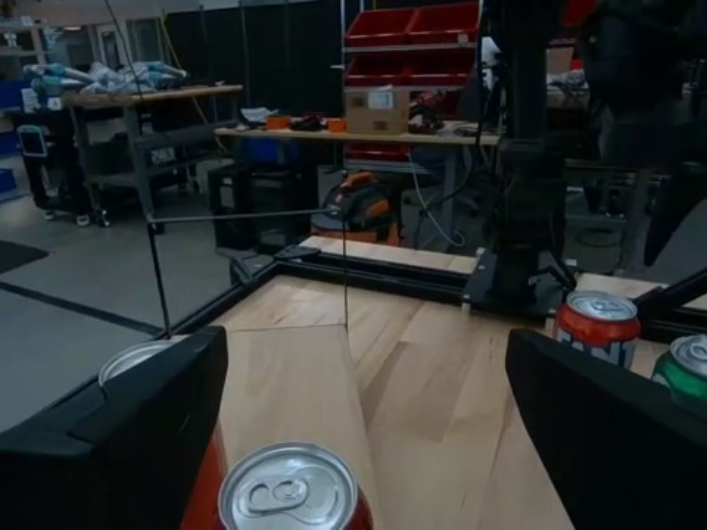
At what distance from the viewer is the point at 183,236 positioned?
351.7cm

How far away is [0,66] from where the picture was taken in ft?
15.913

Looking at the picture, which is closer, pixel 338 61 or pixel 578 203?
pixel 578 203

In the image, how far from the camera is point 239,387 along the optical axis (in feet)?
1.449

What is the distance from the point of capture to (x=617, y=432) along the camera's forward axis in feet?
0.245

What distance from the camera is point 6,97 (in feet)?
15.672

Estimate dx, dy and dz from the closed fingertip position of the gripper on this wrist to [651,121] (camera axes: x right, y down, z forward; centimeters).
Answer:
(19.4, -11.6, 21.6)

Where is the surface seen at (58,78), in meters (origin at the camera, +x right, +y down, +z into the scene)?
(-2.185, -1.380, 3.398)

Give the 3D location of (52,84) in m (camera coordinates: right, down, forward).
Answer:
(-2.231, -1.338, 3.399)

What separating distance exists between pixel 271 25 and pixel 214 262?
289.0cm

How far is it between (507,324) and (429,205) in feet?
8.308

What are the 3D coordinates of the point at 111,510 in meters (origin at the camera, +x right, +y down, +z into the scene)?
(-0.031, 0.032, 0.059)

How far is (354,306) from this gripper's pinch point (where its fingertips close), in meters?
0.573

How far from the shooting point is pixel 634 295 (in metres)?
0.669

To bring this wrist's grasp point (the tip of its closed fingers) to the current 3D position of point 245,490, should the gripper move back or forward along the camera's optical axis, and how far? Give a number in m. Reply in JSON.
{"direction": "forward", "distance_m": 0.077}

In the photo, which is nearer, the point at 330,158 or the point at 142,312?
the point at 142,312

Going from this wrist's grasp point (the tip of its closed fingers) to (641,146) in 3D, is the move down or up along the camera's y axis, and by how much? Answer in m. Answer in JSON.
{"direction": "up", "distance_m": 0.100}

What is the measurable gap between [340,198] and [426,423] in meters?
2.039

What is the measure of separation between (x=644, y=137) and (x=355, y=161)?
3349mm

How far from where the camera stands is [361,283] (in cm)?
73.9

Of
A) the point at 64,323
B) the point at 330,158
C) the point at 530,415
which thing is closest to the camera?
the point at 530,415

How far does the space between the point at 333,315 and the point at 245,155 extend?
303.2cm

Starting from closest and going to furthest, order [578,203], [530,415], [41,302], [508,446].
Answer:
[530,415] < [508,446] < [41,302] < [578,203]

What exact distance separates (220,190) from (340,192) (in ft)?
3.932

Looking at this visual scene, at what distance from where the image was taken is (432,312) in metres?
0.664

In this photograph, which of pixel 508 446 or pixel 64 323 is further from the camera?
pixel 64 323

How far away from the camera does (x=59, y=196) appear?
3.916 meters
